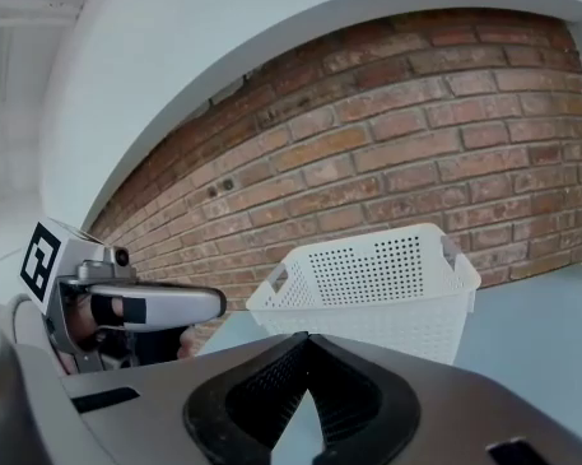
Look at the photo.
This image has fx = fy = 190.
distance camera the spot at pixel column 279, row 110
(Unit: centimetres) about 42.1 centimeters
dist the spot at pixel column 436, row 303 to the spot at pixel column 214, row 96 (centimetres)? about 67.1 centimeters
Would the spot at pixel column 205, row 310 be farther from the viewpoint than the spot at pixel column 455, row 131? (yes/no) no
Say the depth of the spot at pixel column 219, row 243. (Unit: centimetres) about 63.7 centimeters
